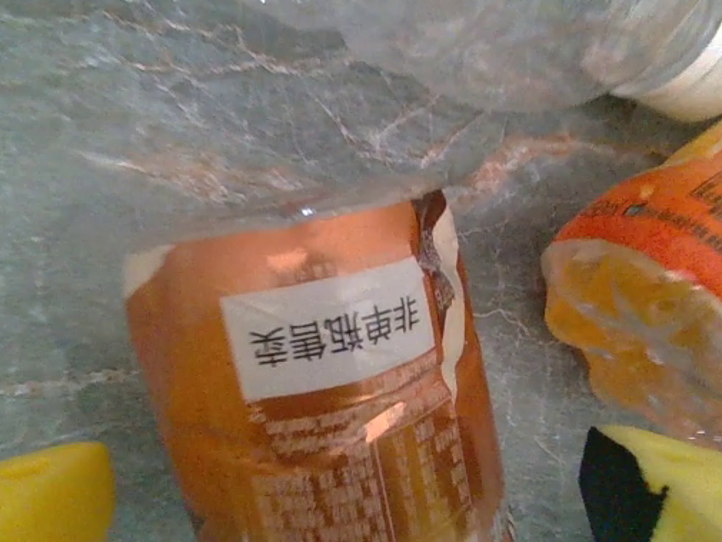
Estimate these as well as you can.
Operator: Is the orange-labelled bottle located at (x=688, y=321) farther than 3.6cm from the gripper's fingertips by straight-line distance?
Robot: yes
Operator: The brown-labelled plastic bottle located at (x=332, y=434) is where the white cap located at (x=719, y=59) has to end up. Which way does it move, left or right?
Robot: left
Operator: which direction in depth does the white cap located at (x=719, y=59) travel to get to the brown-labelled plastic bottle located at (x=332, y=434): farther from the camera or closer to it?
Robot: closer
